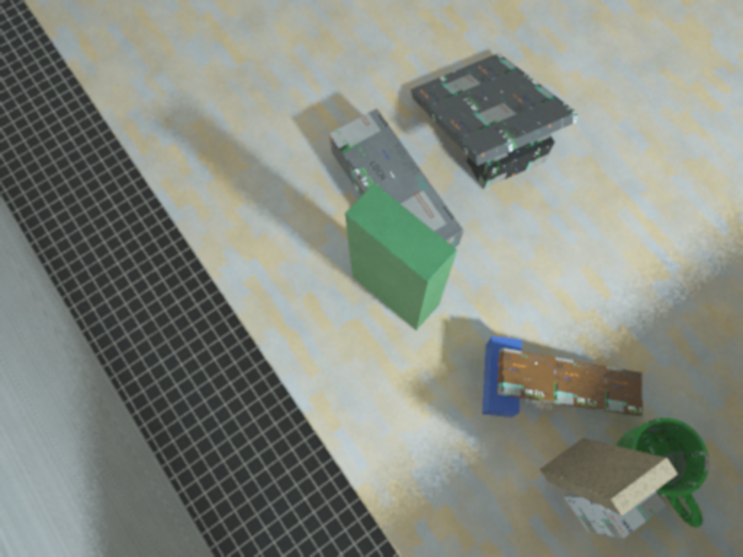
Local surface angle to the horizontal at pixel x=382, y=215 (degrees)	0
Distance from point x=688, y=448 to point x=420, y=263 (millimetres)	373
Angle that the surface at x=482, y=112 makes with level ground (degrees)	26
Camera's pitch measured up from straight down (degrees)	18
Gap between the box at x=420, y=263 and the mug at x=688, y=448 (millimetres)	253
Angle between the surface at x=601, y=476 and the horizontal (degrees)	78
